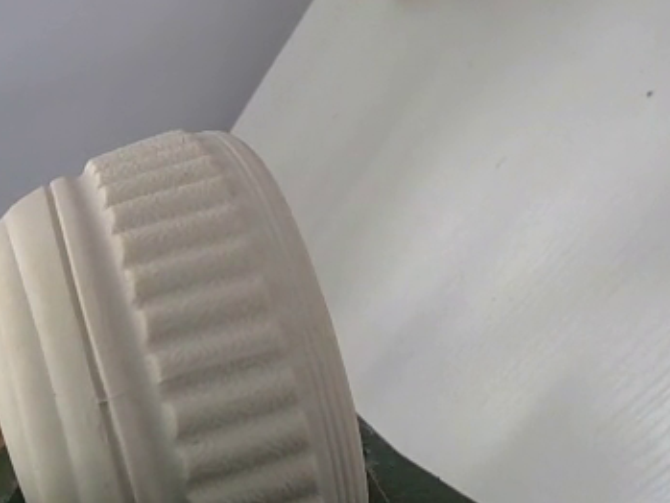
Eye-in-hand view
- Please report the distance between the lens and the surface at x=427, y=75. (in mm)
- 528 mm
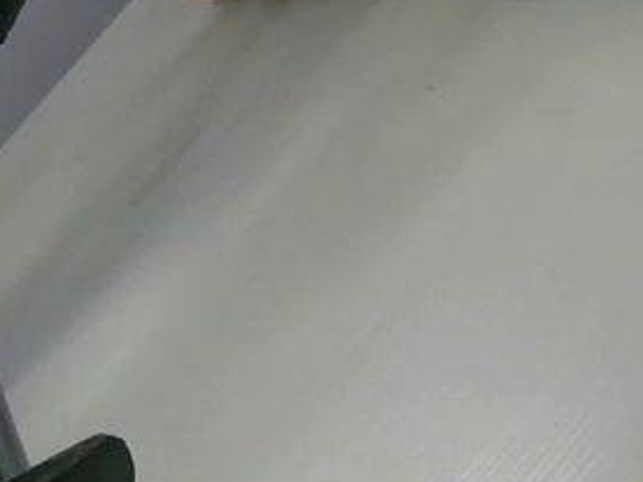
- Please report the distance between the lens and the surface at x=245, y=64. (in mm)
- 683 mm
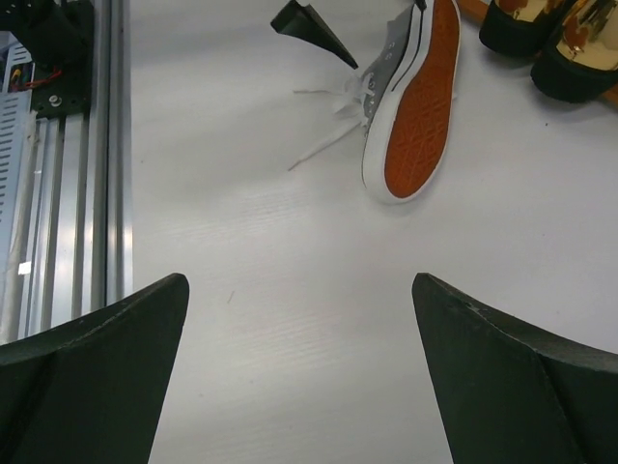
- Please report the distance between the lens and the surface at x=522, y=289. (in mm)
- 332 mm
